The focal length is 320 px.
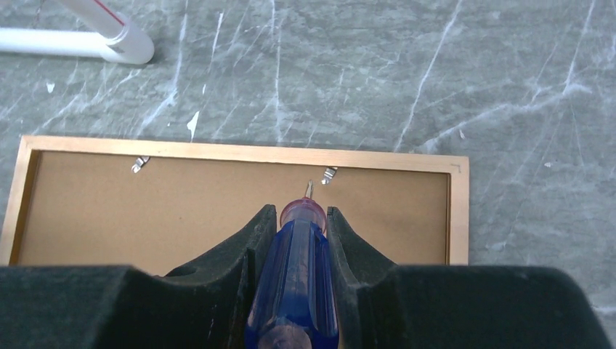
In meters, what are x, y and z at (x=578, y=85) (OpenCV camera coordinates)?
(0.240, -0.079, 0.282)

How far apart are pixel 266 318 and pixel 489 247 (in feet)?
0.820

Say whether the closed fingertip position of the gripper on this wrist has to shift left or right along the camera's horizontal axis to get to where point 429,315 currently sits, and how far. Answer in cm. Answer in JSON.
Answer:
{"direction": "right", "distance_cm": 1.7}

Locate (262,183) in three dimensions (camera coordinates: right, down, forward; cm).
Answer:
(-4.8, 1.0, 29.6)

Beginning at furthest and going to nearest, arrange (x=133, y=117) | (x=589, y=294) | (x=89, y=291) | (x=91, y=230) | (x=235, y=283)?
(x=133, y=117), (x=91, y=230), (x=589, y=294), (x=235, y=283), (x=89, y=291)

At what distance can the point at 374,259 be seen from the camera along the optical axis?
3.30 inches

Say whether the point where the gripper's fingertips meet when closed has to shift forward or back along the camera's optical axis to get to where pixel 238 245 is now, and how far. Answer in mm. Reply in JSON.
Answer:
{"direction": "back", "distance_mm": 54}

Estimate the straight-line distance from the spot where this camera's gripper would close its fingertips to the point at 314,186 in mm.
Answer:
141

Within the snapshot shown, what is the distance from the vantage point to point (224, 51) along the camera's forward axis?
32.8 centimetres

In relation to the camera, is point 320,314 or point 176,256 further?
point 176,256

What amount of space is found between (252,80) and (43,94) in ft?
0.784

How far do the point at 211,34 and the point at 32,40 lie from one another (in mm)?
191

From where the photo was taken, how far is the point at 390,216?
279 millimetres

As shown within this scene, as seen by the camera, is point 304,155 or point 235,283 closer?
point 235,283

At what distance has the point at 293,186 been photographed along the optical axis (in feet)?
0.962

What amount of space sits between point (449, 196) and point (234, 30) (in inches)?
10.62

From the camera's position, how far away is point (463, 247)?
264 millimetres

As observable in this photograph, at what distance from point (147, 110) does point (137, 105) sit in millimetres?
14

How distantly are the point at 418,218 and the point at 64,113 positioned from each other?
1.260ft

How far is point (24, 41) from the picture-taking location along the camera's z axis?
1.096 ft

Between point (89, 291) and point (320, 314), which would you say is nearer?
point (89, 291)

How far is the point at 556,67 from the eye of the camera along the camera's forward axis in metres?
0.287

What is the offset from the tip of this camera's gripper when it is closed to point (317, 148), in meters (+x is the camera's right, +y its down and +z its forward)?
(0.009, -0.042, 0.152)

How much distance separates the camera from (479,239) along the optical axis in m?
0.273

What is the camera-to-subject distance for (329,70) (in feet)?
1.023

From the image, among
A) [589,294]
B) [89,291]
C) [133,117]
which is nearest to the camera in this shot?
[89,291]

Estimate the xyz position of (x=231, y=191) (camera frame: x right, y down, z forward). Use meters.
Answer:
(-0.078, 0.017, 0.297)
